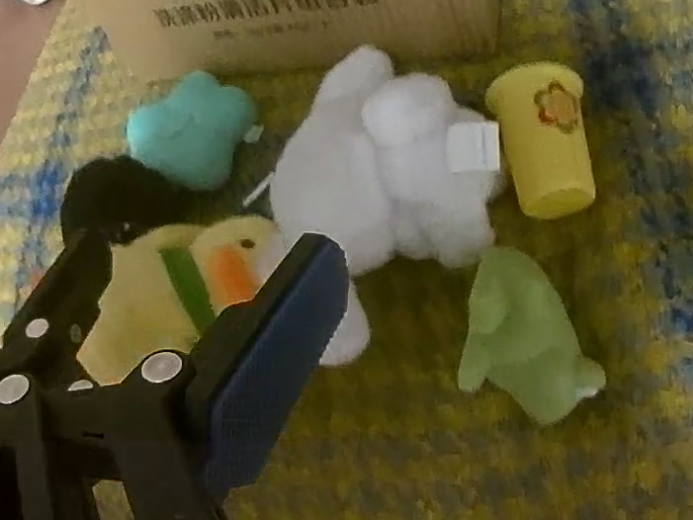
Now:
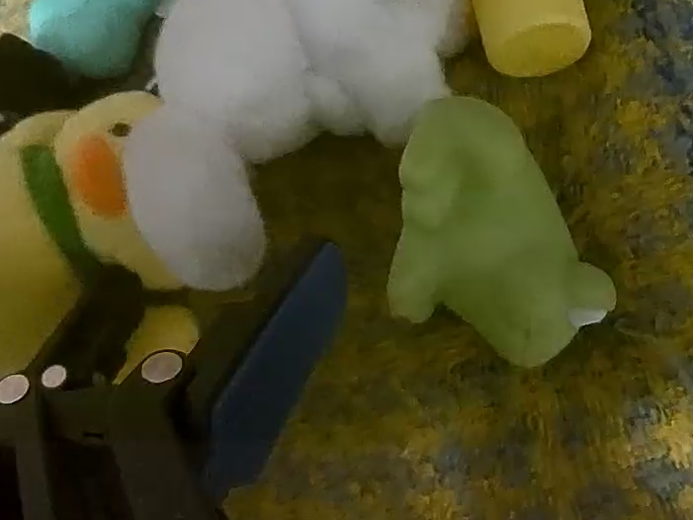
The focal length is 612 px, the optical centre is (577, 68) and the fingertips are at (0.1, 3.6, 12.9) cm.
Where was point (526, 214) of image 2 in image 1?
[549, 327]
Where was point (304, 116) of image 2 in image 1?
[390, 246]
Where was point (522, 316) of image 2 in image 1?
[544, 391]
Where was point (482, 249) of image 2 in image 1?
[520, 349]
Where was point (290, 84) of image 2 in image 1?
[380, 224]
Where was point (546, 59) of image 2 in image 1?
[563, 207]
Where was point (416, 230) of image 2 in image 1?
[477, 337]
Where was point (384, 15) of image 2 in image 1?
[449, 182]
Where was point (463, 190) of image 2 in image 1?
[509, 312]
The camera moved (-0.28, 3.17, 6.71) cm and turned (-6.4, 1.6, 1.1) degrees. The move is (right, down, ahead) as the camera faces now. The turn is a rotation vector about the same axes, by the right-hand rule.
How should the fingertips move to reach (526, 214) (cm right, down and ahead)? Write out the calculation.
Same point in image 1: (549, 327)
Lens distortion: too large to triangulate
Depth ≈ 12.2 cm
Right of the camera = (x - centre x) · depth / focal length = (526 - 577) · 12.2 / 612 = -1.0 cm
Down from the camera = (y - centre y) · depth / focal length = (214 - 68) · 12.2 / 612 = 2.9 cm
From the fingertips = (right, down, depth) - fingertips = (-1.0, 2.9, 12.2) - (0.1, 3.6, 12.9) = (-1.1, -0.7, -0.7) cm
Between the fingers? yes
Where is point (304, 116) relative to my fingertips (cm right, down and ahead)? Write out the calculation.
Same point in image 1: (390, 246)
Lens distortion: large, but it has little effect on this depth
Corrected for the turn = (390, 246) rotated by (6.4, -1.6, -1.1) degrees = (379, 179)
Parallax in x = 379 - 304 = 75 px
Pixels from centre = 379 - 577 = -198 px
Depth = (focal length · move right - pixels from centre · move ahead) / parallax = (612 · (-0.28) - (-198) · 6.71) / 75 = (-171.36 - (-1328.58)) / 75 = 1157.22 / 75 = 15.4 cm
Right of the camera ≈ -7.4 cm
Down from the camera ≈ 1.3 cm
From the fingertips = (right, down, depth) - fingertips = (-7.4, 1.3, 15.4) - (0.1, 3.6, 12.9) = (-7.5, -2.3, 2.5) cm
Between the fingers? no
